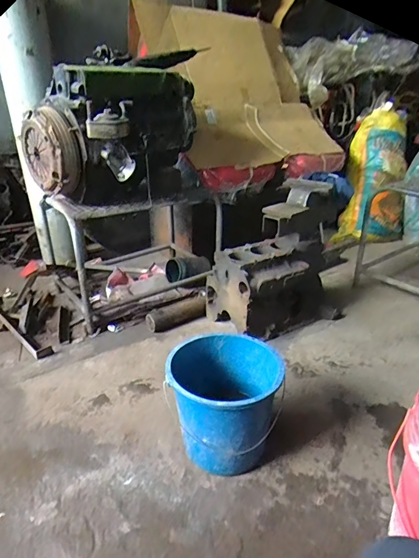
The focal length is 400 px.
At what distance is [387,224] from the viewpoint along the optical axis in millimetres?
2390

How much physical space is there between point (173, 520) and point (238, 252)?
3.142 feet

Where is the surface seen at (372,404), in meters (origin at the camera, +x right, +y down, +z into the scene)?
(0.504, 0.389, 1.225)

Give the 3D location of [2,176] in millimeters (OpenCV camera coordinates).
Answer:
(-1271, -632, 2437)

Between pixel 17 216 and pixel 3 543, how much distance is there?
2148 mm

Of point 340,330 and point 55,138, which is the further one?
point 340,330

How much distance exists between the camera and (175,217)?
86.31 inches

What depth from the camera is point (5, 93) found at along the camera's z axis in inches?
74.88

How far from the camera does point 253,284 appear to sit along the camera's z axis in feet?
4.695

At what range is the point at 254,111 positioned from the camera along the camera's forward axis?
97.98 inches

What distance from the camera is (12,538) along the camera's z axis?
85.2 centimetres

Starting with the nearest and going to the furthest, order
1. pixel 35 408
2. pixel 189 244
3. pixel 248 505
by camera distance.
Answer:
pixel 248 505 < pixel 35 408 < pixel 189 244

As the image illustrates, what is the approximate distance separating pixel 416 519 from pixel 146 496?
22.53 inches

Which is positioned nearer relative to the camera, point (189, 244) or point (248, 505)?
point (248, 505)

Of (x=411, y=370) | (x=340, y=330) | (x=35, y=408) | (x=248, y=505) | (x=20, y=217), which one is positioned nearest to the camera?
(x=248, y=505)

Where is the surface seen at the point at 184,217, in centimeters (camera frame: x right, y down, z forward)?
(-13.4, -33.3, 214.5)

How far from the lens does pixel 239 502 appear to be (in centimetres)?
91.6

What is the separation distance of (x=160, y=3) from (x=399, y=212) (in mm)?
1763

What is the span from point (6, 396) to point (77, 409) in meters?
0.245

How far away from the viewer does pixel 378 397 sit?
1256 millimetres

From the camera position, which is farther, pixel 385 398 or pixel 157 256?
pixel 157 256

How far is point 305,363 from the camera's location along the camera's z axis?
141.5 centimetres

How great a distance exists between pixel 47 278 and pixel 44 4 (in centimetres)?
128.1
